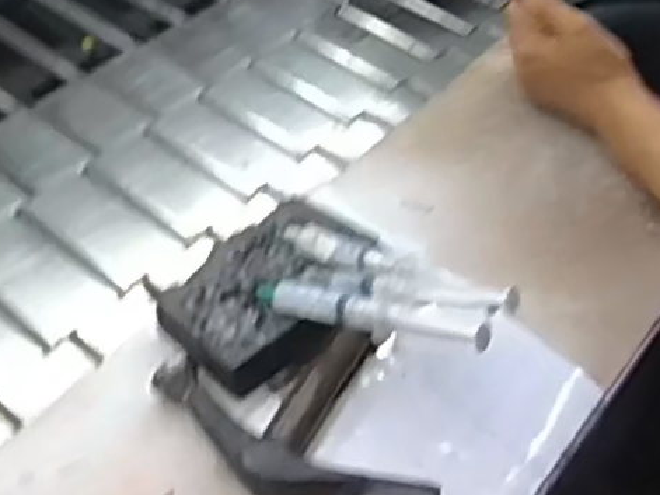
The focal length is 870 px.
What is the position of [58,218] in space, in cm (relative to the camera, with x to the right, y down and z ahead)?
(-21.0, -2.4, 70.4)

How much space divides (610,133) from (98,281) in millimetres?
403

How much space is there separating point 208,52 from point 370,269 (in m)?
0.401

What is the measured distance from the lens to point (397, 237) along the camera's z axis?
609 mm

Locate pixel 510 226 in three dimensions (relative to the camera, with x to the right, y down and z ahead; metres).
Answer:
(0.132, -0.015, 0.623)

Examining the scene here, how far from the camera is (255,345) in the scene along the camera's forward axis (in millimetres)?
516

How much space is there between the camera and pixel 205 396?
0.515 m

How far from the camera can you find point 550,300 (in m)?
0.595

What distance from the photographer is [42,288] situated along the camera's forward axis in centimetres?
65.5

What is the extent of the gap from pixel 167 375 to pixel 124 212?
0.233 meters

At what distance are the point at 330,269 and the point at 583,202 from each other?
0.221m

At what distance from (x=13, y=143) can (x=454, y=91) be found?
0.373 metres

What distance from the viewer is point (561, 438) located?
1.664ft

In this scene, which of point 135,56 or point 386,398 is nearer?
point 386,398

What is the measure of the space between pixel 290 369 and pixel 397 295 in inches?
3.76

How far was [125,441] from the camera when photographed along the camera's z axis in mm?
506

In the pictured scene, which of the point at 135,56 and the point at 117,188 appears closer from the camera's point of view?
the point at 117,188

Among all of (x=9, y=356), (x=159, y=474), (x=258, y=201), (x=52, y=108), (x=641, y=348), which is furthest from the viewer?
(x=52, y=108)

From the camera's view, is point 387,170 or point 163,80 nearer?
point 387,170

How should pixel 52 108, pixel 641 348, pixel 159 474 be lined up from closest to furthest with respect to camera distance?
pixel 159 474 < pixel 641 348 < pixel 52 108

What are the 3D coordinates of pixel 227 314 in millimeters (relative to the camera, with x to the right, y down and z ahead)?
(-60, 40, 529)

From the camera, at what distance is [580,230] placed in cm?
62.2

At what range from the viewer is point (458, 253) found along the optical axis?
60.8 cm
